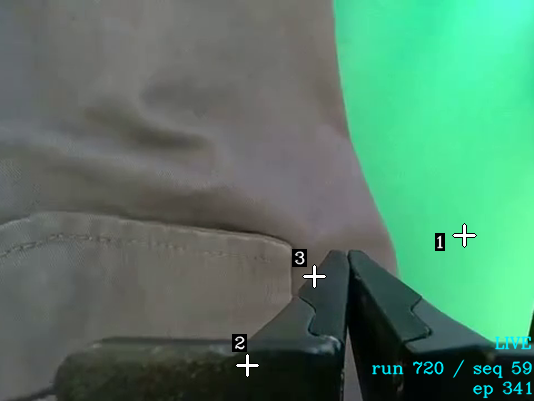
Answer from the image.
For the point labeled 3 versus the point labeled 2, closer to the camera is the point labeled 2.
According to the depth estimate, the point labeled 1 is 16.4 cm from the camera.
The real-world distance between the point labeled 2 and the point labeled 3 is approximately 5.0 cm.
